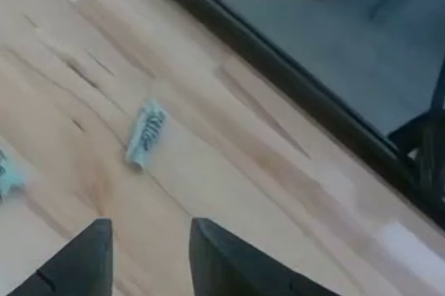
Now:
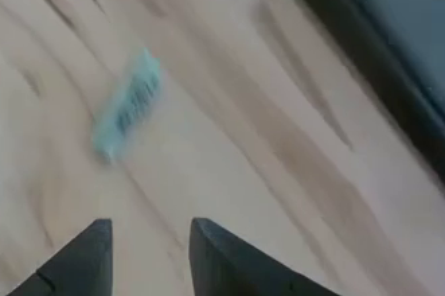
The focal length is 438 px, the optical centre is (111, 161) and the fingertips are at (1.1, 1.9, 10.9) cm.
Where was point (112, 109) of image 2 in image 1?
[136, 136]
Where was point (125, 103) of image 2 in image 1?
[144, 130]
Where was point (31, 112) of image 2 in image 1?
[81, 142]
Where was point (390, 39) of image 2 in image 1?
[320, 86]
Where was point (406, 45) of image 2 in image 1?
[332, 91]
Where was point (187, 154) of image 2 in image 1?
[193, 165]
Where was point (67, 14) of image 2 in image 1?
[92, 80]
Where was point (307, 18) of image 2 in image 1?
[254, 74]
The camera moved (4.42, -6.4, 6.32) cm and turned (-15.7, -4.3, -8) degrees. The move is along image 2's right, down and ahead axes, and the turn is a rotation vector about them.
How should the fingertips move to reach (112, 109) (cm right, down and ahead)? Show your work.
Match in image 1: (136, 136)
Lens distortion: small
Without the rotation = (136, 136) rotated by (15.7, 4.3, 8) degrees = (184, 17)
Parallax in y = 17 - 109 = -92 px
Pixels from centre = 17 - 161 = -144 px
Depth = (focal length · move down - pixels from centre · move ahead) / parallax = (438 · (-6.4) - (-144) · 6.32) / (-92) = (-2803.2 - (-910.08)) / (-92) = -1893.12 / (-92) = 20.6 cm
Right of the camera = (x - centre x) · depth / focal length = (112 - 111) · 20.6 / 438 = 0.0 cm
Down from the camera = (y - centre y) · depth / focal length = (109 - 161) · 20.6 / 438 = -2.4 cm
Offset = (right, down, depth) - fingertips = (0.0, -2.4, 20.6) - (1.1, 1.9, 10.9) = (-1.1, -4.3, 9.7) cm
Would the fingertips close on that exact spot? no
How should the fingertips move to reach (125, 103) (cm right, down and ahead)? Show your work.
Match in image 1: (144, 130)
Lens distortion: small
Without the rotation = (144, 130) rotated by (15.7, 4.3, 8) degrees = (193, 11)
Parallax in y = 11 - 103 = -92 px
Pixels from centre = 11 - 161 = -150 px
Depth = (focal length · move down - pixels from centre · move ahead) / parallax = (438 · (-6.4) - (-150) · 6.32) / (-92) = (-2803.2 - (-948)) / (-92) = -1855.2 / (-92) = 20.2 cm
Right of the camera = (x - centre x) · depth / focal length = (125 - 111) · 20.2 / 438 = 0.6 cm
Down from the camera = (y - centre y) · depth / focal length = (103 - 161) · 20.2 / 438 = -2.7 cm
Offset = (right, down, depth) - fingertips = (0.6, -2.7, 20.2) - (1.1, 1.9, 10.9) = (-0.5, -4.6, 9.3) cm
Would the fingertips close on that exact spot? no
